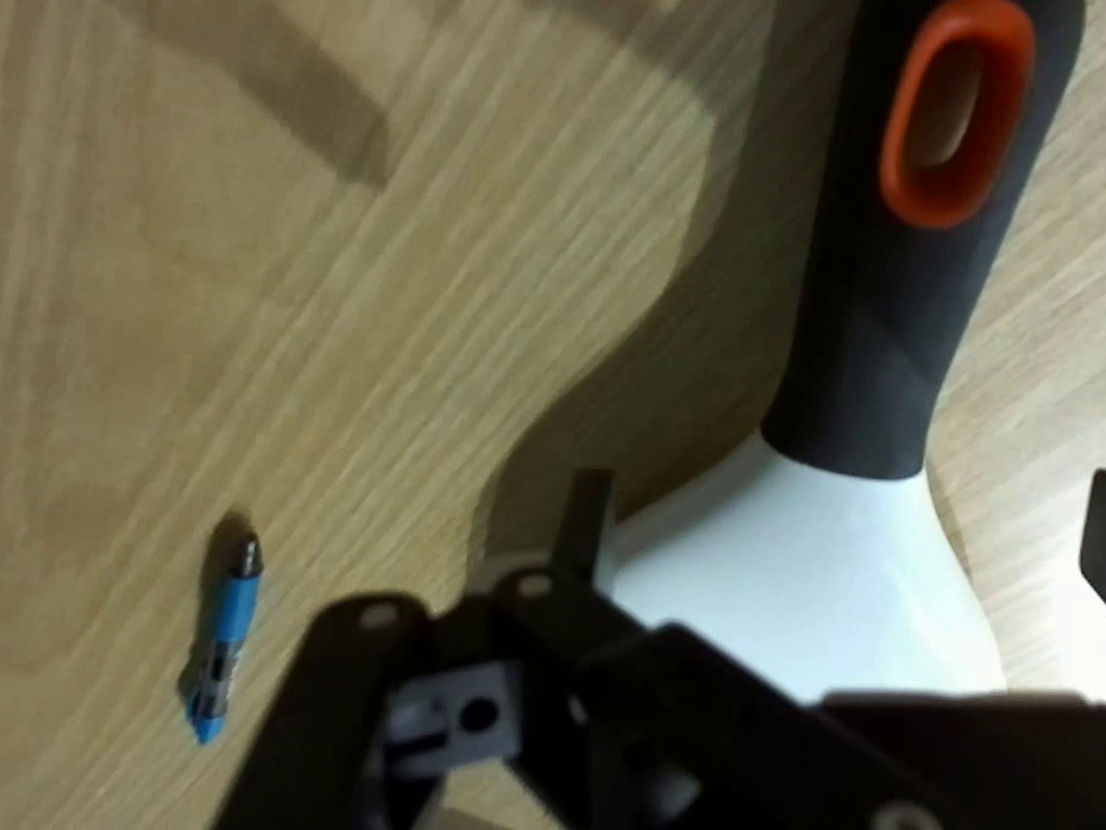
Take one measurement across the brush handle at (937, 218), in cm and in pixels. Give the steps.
Actual size ≈ 3.4 cm
Edges: (824, 190), (1004, 235)
Size in pixels = √((1004 − 824)² + (235 − 190)²) = 186 px
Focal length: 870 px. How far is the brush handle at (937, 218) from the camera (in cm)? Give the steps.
Depth = focal length × actual size / size in pixels = 870 × 3.4 / 186 = 15.9 cm
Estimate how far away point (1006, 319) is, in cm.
19.7
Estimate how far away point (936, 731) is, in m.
0.09
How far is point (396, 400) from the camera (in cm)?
23.9
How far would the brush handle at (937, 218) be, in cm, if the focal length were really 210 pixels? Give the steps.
Depth = focal length × actual size / size in pixels = 210 × 3.4 / 186 = 3.8 cm
